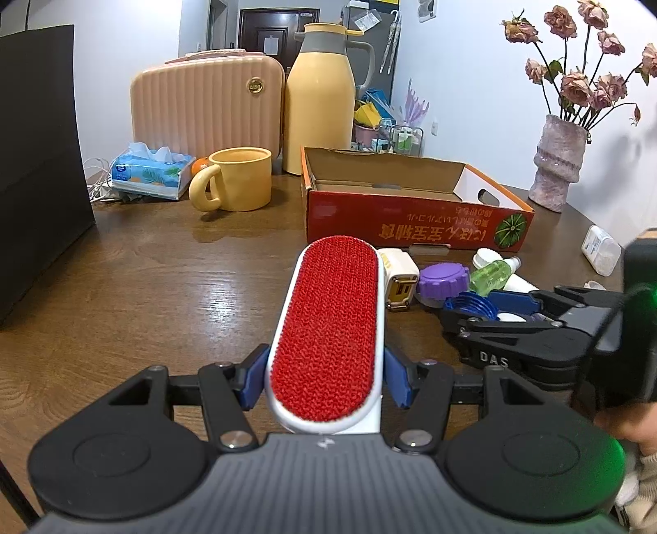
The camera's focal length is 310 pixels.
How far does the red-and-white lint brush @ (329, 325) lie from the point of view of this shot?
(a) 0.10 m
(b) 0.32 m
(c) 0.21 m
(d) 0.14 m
d
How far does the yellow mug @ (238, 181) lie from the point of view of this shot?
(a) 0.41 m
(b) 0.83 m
a
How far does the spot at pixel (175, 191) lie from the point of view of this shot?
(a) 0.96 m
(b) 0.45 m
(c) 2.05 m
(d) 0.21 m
b
